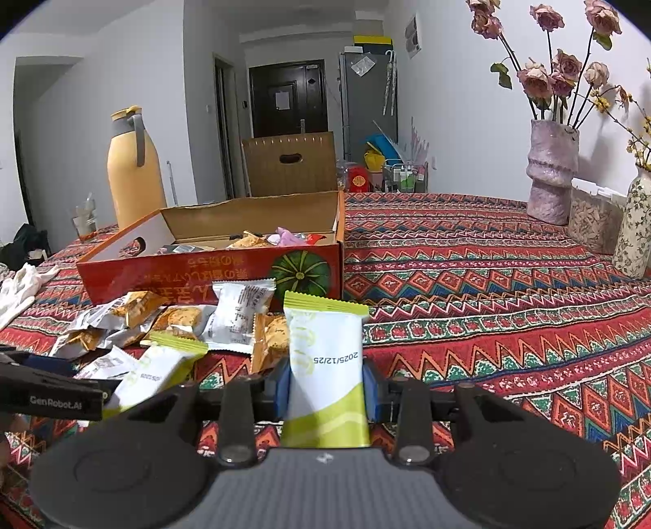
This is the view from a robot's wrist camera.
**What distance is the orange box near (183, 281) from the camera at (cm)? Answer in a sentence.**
The orange box near (183, 281) is at a depth of 27.9 centimetres.

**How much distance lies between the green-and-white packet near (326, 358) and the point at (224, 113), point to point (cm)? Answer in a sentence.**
In the real scene, the green-and-white packet near (326, 358) and the point at (224, 113) are separated by 408.1 centimetres, point to point.

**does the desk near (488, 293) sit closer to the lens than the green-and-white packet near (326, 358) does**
no

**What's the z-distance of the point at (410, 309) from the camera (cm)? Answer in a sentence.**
From where the picture was taken, the point at (410, 309) is about 28.7 centimetres away.

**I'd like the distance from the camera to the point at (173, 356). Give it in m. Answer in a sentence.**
From where the picture was taken, the point at (173, 356) is about 0.207 metres away.

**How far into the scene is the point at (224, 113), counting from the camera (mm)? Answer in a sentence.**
The point at (224, 113) has a depth from the camera of 3222 millimetres.

